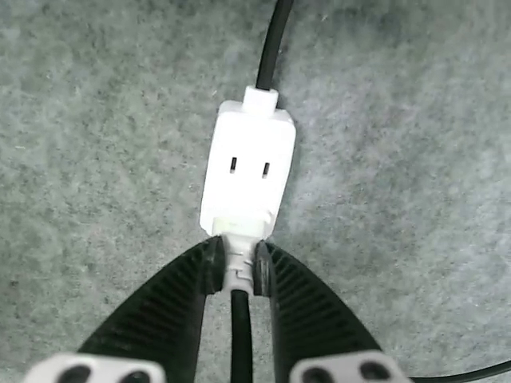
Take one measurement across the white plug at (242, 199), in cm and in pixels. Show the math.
Real span ≈ 6.7 cm
Edges: (226, 288), (262, 90)
Apparent span = √((262 - 226)² + (288 - 90)²) = 201 px
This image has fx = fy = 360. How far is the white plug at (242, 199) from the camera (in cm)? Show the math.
Depth = focal length · real span / apparent span = 360 · 6.7 / 201 = 12.0 cm
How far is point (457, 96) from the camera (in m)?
0.137
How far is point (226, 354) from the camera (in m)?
0.200
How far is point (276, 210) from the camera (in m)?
0.135
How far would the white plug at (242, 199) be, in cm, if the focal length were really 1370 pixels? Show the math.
Depth = focal length · real span / apparent span = 1370 · 6.7 / 201 = 45.7 cm
